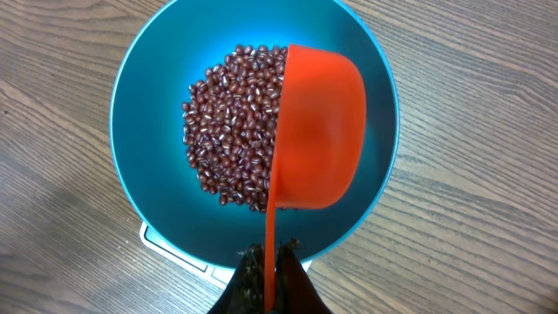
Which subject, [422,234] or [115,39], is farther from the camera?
[115,39]

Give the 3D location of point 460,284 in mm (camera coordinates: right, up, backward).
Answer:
(156, -109, -237)

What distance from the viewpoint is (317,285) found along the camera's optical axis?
0.255m

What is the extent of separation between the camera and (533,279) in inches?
9.02

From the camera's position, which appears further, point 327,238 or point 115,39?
point 115,39

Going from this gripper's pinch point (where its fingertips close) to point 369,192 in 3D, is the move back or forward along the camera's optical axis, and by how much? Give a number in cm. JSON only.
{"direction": "forward", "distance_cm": 6.0}

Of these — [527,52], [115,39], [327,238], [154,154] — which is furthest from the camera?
[115,39]

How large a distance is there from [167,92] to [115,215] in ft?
0.522

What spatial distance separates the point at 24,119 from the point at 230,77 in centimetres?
25.0

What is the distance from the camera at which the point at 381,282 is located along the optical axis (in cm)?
24.7

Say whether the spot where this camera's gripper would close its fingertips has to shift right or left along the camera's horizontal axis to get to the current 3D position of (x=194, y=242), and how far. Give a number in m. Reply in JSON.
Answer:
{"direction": "left", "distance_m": 0.050}

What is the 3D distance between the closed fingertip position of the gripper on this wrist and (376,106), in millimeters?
109

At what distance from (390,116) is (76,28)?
318 millimetres

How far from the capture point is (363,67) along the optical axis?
0.164 metres

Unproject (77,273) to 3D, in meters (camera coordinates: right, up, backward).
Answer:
(-0.208, -0.123, -0.292)

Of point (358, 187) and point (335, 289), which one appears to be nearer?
point (358, 187)

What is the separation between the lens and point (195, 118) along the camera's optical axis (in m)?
0.215

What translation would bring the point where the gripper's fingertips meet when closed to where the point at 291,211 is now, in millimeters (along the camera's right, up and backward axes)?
(11, -5, -106)

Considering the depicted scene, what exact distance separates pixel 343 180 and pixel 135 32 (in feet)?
0.881

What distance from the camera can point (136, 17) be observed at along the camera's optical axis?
0.276 meters

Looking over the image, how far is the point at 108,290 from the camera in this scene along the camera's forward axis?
0.287 metres

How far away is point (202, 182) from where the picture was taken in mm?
216

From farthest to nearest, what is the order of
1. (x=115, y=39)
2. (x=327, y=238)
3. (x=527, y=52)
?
(x=115, y=39), (x=527, y=52), (x=327, y=238)

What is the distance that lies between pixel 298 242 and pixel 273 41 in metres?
0.140

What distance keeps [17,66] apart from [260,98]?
28.5 cm

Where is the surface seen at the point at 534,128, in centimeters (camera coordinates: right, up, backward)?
(20.8, 2.2, -22.7)

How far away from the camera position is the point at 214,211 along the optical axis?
20.8 cm
